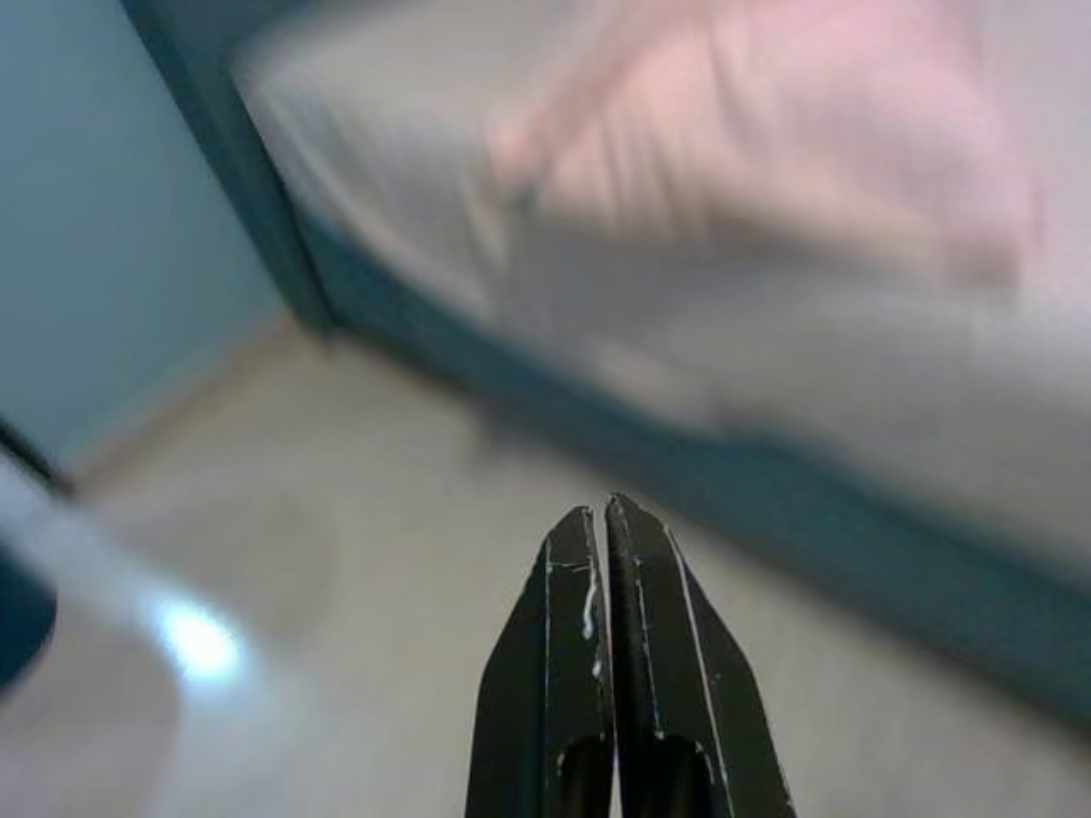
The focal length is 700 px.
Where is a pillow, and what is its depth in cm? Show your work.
Location: (824, 123)
Opposite edges: (490, 140), (1015, 140)
Span in the image = 1015 − 490 = 525 px
True span ≈ 33.6 cm
Depth = focal length × true span / span in the image = 700 × 33.6 / 525 = 44.8 cm
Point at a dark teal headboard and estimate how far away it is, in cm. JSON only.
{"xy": [198, 86], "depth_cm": 83.9}
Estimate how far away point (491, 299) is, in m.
0.743
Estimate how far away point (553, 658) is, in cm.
7.4
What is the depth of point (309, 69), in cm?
80.3
